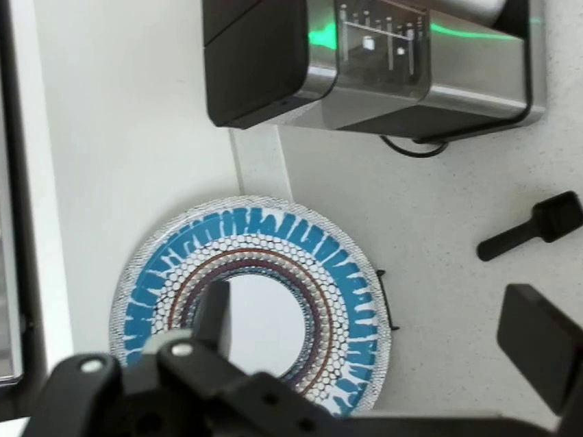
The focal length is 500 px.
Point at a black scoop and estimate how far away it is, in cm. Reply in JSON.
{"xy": [534, 225], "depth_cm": 57.5}
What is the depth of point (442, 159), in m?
0.70
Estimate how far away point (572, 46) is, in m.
0.54
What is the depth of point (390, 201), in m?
0.78
